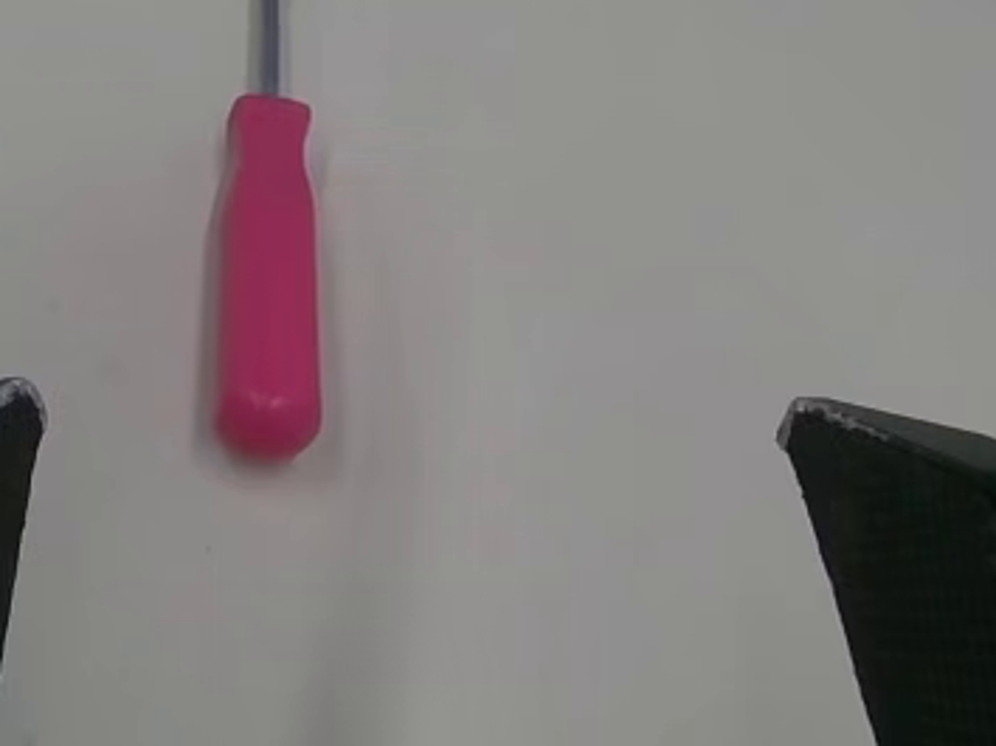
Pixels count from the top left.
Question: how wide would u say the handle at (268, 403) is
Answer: 1.9 cm

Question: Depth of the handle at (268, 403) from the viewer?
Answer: 19.9 cm

